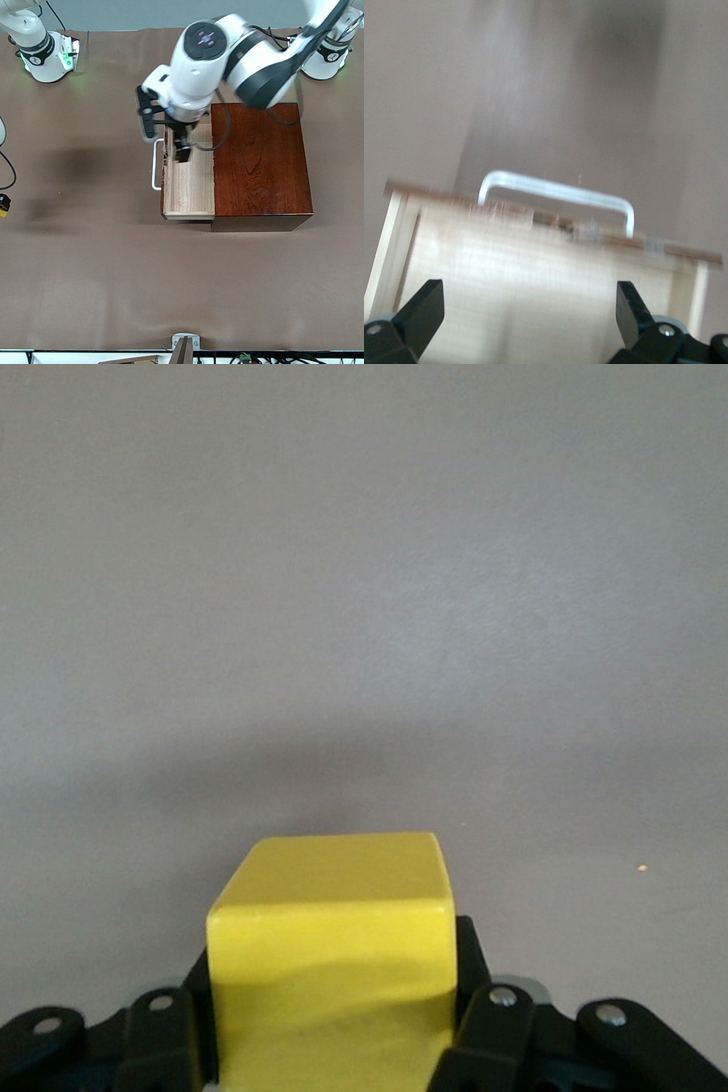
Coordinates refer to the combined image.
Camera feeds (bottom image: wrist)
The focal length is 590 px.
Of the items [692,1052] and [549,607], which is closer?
[692,1052]

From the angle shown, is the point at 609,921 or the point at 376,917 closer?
the point at 376,917

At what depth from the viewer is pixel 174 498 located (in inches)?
10.93

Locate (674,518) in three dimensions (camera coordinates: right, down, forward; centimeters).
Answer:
(14.4, -9.8, 26.6)

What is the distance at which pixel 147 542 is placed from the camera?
0.28 m

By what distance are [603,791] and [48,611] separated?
279mm

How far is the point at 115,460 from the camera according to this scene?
0.28 m

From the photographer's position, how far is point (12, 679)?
0.29m

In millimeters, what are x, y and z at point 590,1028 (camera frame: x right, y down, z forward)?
(40, 53, 101)

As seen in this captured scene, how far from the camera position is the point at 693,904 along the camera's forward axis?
10.95 inches

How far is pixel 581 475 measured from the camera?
26.7 cm

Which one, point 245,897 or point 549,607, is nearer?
point 245,897

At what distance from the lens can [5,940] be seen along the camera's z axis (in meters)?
0.30

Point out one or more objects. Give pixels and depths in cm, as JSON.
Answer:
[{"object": "block", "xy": [334, 956], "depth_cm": 11.6}]

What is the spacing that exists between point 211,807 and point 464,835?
12.3 cm

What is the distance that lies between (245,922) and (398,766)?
0.17 meters

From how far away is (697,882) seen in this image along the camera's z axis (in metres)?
0.28

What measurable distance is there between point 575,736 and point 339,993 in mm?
197
